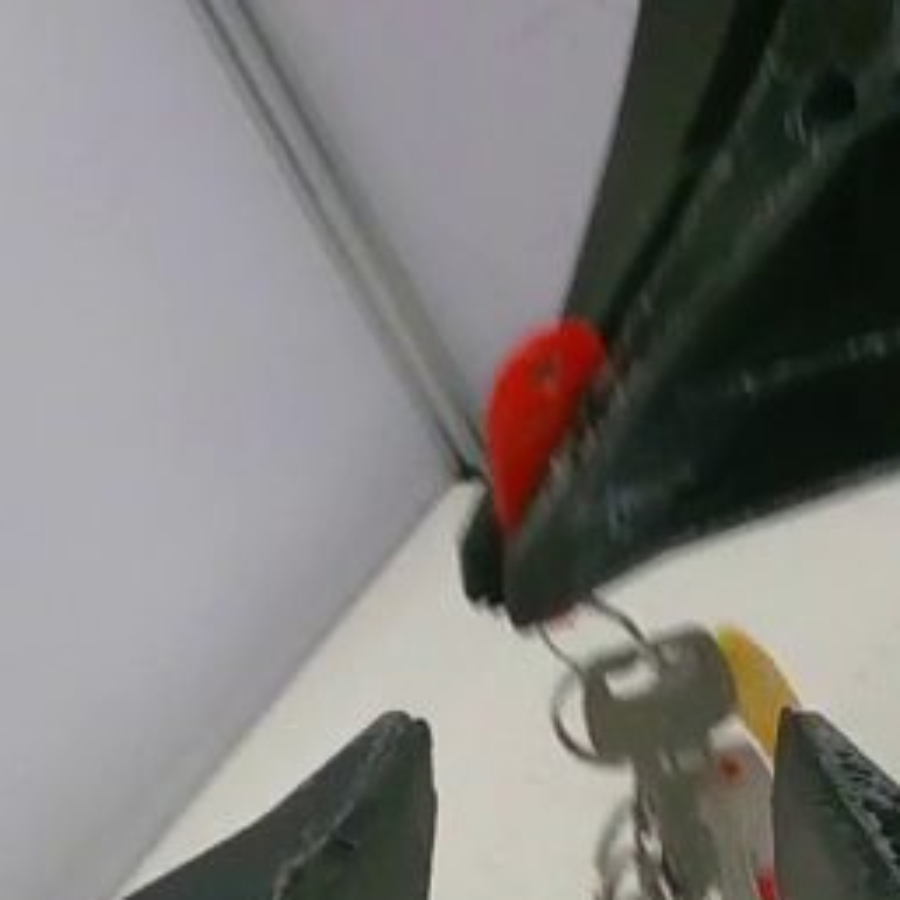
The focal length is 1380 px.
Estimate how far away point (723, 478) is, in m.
0.208
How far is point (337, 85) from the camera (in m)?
0.901
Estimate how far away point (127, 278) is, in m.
0.830
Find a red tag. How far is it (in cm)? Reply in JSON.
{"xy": [537, 404], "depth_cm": 18.7}
